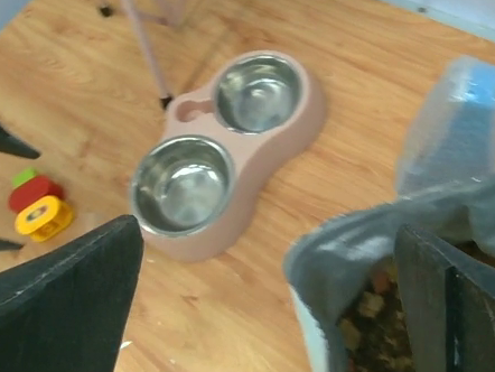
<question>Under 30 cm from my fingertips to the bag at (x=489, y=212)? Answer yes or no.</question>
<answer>Yes</answer>
